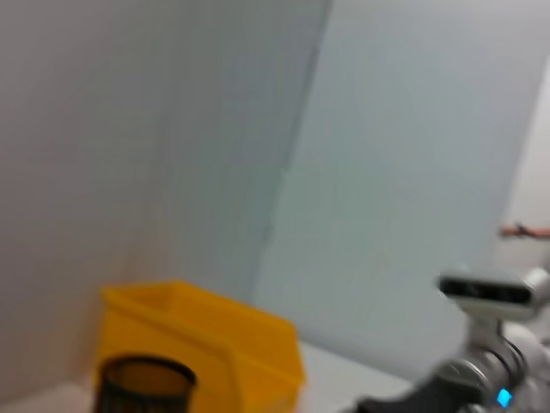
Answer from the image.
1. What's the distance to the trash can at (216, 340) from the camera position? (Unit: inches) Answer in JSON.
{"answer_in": 20.6}
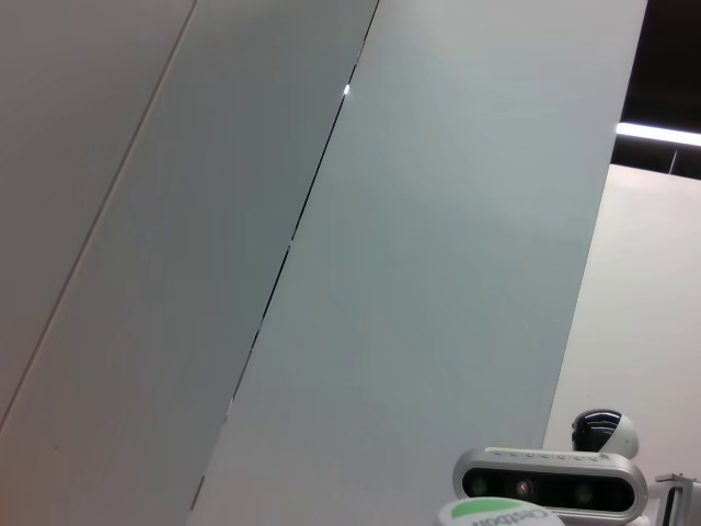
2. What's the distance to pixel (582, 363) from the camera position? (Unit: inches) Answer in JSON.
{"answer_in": 107.0}
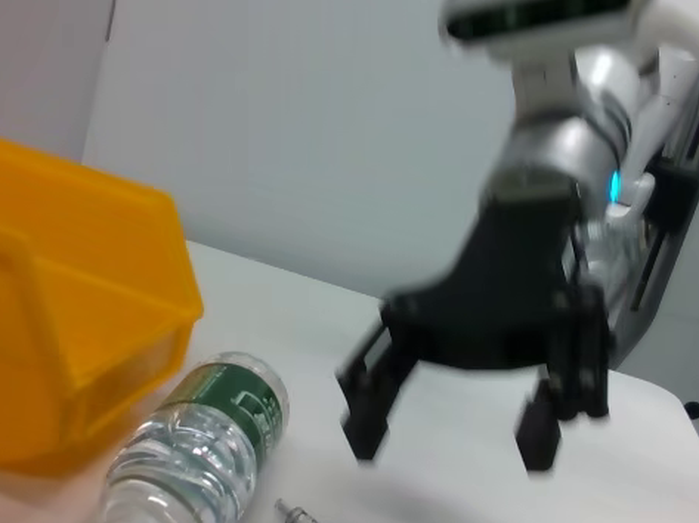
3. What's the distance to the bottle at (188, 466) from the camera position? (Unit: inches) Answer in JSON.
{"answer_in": 14.8}
